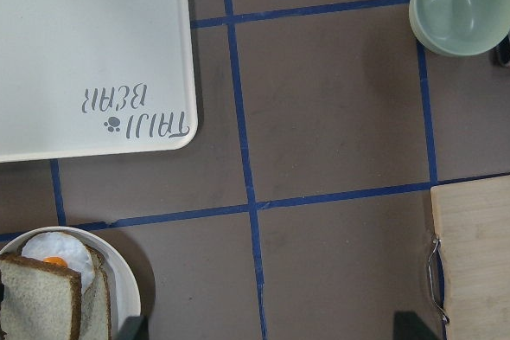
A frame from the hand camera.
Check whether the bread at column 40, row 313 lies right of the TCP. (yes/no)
No.
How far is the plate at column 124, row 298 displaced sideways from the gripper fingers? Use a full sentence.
Laterally, the plate at column 124, row 298 lies away from the gripper tips by 160 mm left.
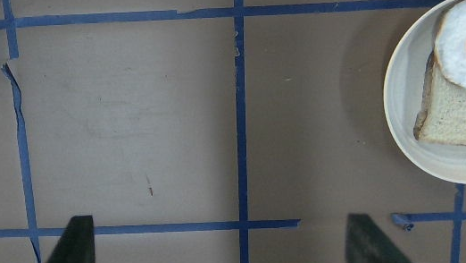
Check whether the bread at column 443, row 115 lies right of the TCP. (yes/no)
Yes.
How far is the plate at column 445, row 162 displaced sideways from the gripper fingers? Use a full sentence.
Laterally, the plate at column 445, row 162 lies away from the gripper tips by 264 mm right.
